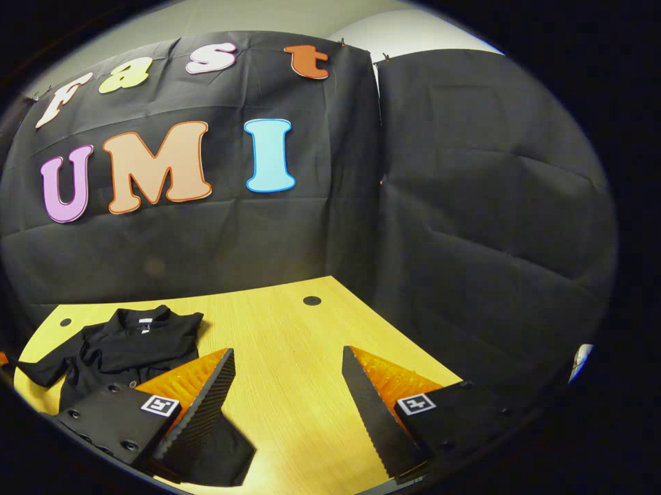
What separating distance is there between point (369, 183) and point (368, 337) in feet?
2.096

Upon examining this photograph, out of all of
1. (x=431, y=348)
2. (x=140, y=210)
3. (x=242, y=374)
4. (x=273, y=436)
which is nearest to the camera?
(x=273, y=436)

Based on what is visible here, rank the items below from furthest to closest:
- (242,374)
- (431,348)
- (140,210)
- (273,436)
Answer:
(431,348), (140,210), (242,374), (273,436)

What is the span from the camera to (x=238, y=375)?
1.004 feet

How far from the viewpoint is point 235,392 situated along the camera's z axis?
0.264m

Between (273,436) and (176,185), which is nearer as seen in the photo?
(273,436)

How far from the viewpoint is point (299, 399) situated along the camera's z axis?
0.272 meters

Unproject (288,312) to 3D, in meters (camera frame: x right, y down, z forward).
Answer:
(-0.101, 0.184, 0.542)

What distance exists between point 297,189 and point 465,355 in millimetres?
871

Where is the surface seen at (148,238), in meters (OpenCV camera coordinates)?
(-0.546, -0.049, 0.531)

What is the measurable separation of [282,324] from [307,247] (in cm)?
35.0

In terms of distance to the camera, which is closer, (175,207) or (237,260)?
(175,207)

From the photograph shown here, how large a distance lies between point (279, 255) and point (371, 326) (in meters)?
0.399

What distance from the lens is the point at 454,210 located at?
26.02 inches

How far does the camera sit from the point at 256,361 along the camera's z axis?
1.144 feet

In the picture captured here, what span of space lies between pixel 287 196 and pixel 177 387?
694 millimetres

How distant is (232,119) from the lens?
57.5 cm

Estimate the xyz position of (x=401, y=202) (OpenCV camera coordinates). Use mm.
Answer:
(276, -196, 826)

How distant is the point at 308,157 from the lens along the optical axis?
28.04 inches

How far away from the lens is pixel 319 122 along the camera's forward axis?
27.75 inches

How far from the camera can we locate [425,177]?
73.1 centimetres

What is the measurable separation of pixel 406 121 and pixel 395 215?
43.9 centimetres

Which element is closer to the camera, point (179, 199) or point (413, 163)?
point (179, 199)
